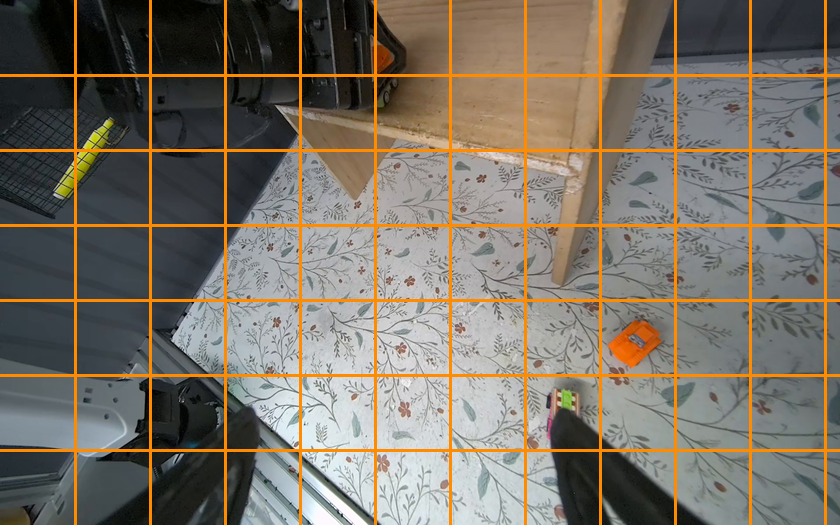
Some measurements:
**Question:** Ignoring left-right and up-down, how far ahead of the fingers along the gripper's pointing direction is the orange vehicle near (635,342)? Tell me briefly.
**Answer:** 0.171 m ahead.

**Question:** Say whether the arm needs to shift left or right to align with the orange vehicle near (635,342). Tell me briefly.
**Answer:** Looks like right.

